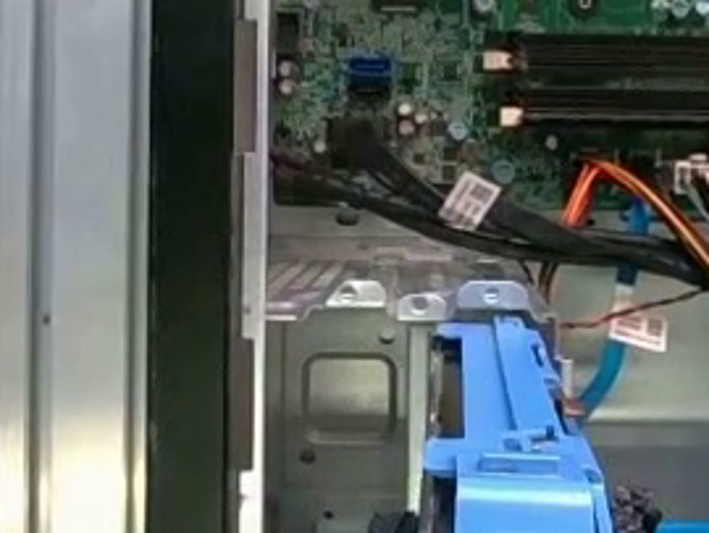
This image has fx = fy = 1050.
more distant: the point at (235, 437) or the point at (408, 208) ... The point at (408, 208)
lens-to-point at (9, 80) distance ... 16.7 inches
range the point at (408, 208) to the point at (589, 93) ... 3.7 inches
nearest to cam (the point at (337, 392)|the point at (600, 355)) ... The point at (600, 355)
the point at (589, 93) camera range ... 15.1 inches
